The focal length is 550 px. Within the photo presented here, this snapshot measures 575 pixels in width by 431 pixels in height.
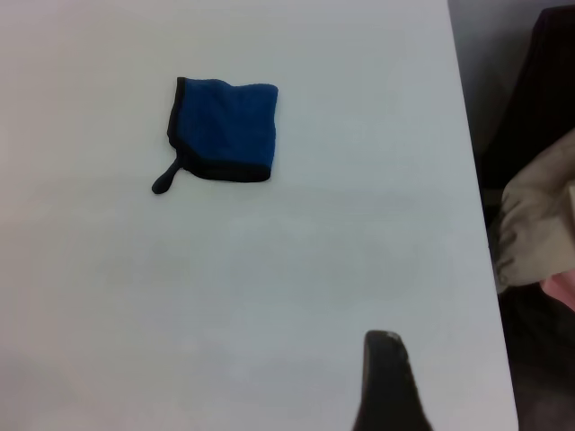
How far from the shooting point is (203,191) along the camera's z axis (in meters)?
0.533

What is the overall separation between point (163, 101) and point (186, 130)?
54 millimetres

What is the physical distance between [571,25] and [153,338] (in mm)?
550

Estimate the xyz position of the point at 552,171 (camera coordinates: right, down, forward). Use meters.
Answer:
(0.342, -0.062, 0.698)

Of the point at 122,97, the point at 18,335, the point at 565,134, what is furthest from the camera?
the point at 565,134

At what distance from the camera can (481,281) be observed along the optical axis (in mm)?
499

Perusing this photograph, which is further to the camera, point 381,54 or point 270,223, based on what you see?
point 381,54

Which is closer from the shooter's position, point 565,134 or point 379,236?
point 379,236

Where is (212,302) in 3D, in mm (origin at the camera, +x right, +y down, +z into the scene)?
(-62, 72, 482)

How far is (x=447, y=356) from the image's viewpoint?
467 millimetres

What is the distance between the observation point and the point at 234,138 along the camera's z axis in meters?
0.551

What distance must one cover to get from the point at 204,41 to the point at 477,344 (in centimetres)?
42.9

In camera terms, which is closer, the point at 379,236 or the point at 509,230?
the point at 379,236

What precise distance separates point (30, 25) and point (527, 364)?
2.571 ft

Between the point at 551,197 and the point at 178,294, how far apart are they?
1.641 ft

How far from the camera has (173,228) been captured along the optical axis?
0.514 meters

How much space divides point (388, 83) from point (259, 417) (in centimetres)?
37.6

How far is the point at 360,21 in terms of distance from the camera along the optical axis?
64.6 cm

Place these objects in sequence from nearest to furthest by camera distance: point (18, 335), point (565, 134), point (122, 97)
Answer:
point (18, 335)
point (122, 97)
point (565, 134)

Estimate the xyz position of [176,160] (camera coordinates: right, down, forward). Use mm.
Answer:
(-106, -60, 547)

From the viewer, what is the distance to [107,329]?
0.468 meters

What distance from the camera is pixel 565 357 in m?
0.758

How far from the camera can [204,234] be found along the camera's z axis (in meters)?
0.512
